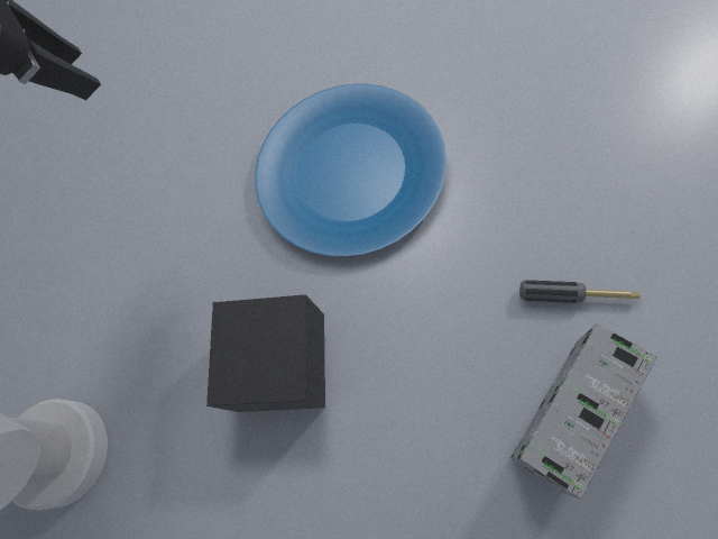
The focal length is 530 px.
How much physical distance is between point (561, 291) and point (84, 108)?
79.4 cm

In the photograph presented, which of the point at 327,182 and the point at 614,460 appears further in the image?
the point at 327,182

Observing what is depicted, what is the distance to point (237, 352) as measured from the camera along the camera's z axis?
1.943 feet

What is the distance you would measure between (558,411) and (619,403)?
0.06m

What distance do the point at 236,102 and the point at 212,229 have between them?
0.21 metres

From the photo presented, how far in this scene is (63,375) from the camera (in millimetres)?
722

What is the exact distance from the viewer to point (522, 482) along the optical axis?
0.58m

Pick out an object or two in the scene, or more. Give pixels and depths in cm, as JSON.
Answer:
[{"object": "screwdriver", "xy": [565, 292], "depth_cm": 62.0}, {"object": "box", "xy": [267, 355], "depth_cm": 58.5}, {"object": "plate", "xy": [350, 170], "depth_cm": 74.6}]

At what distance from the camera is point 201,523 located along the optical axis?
0.63 metres

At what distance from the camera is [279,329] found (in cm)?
59.2

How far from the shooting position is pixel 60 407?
2.197 ft

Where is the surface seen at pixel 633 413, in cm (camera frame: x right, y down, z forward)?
(30.6, 16.1, 58.9)

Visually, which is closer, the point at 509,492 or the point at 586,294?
the point at 509,492

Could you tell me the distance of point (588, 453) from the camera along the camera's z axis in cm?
50.0

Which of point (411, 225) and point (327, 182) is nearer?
point (411, 225)

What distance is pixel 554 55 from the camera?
0.76 meters

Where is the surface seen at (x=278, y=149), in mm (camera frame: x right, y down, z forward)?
(-116, -174, 766)

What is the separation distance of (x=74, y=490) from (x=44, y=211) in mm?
426
